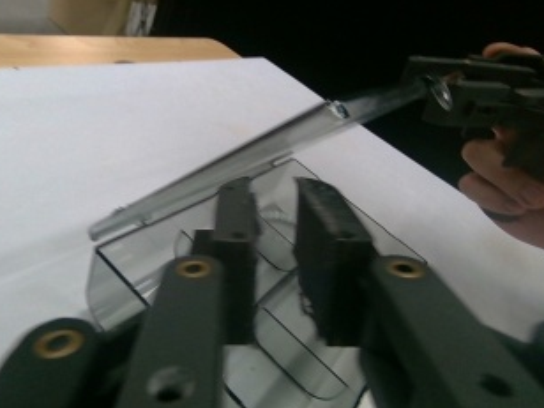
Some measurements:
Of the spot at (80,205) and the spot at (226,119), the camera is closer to the spot at (80,205).
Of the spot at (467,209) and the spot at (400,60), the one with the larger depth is the spot at (400,60).
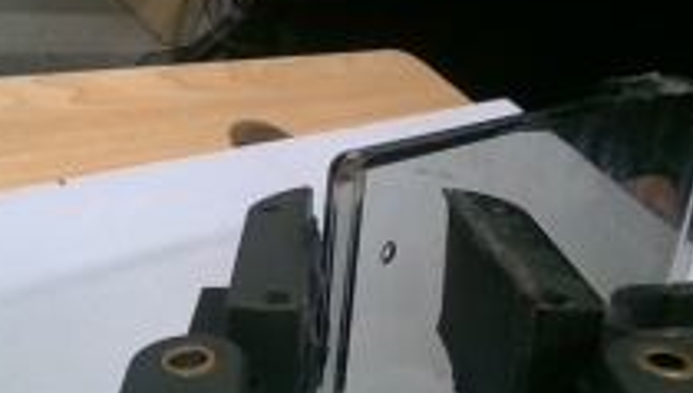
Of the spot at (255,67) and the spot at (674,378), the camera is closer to the spot at (674,378).
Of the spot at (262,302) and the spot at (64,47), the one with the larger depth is the spot at (64,47).
